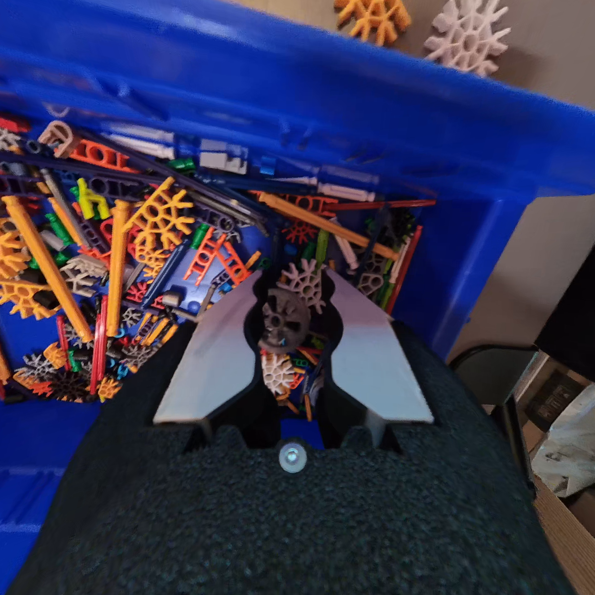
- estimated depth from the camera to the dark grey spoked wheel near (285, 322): 15.4 cm
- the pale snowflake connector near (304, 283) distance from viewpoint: 15.0 cm
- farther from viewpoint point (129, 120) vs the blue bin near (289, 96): point (129, 120)
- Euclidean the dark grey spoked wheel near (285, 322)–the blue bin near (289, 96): 11.5 cm
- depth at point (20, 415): 17.1 cm
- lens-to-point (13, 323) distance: 16.1 cm
